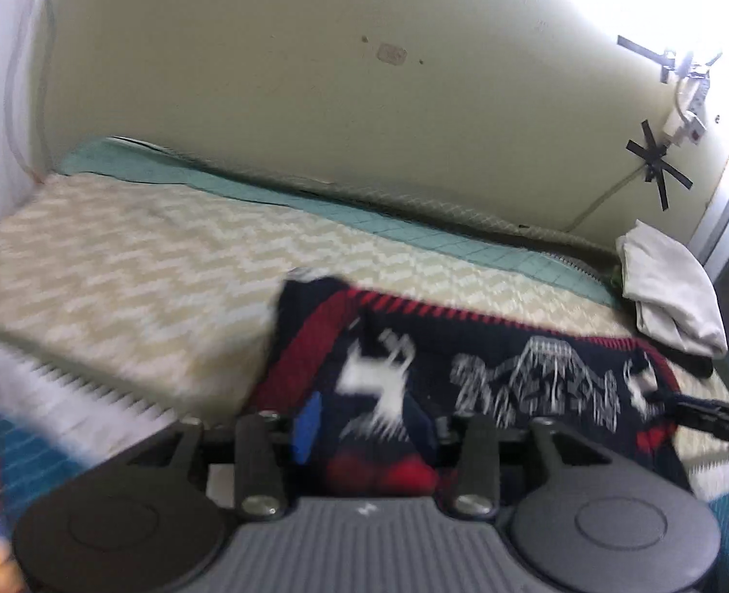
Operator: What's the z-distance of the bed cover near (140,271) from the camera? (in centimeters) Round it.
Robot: About 25 centimeters.
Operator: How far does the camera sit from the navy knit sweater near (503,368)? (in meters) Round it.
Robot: About 0.21 meters.
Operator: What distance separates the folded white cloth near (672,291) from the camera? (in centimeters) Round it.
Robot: About 39 centimeters.
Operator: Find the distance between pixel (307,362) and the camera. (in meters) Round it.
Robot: About 0.17 meters.
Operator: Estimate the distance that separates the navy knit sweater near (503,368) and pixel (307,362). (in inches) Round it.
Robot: About 5 inches.
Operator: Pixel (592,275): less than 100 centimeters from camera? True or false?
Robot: True.
